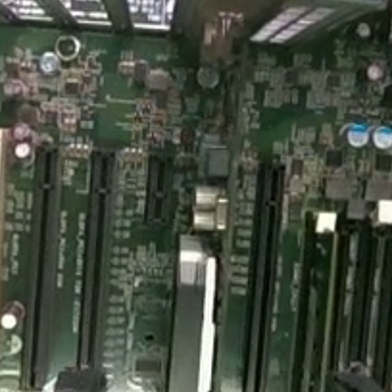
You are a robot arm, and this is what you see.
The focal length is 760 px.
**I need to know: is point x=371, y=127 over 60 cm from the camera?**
No

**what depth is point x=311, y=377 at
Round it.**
29 cm

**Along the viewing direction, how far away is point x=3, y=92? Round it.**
28 cm

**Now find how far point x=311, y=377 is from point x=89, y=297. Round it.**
9 cm

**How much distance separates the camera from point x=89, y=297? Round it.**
28 cm

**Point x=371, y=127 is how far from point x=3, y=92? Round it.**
14 cm

